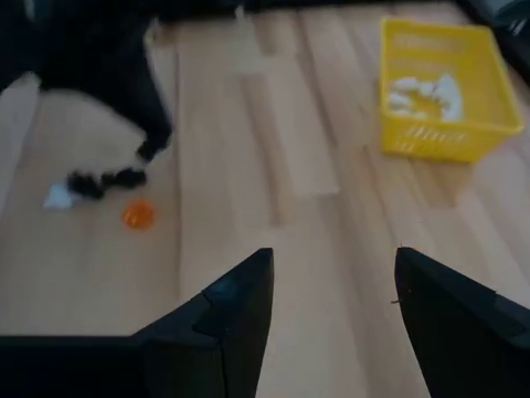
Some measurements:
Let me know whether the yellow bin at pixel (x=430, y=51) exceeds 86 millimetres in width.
yep

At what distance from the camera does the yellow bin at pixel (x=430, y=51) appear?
The yellow bin at pixel (x=430, y=51) sits about 383 millimetres away.

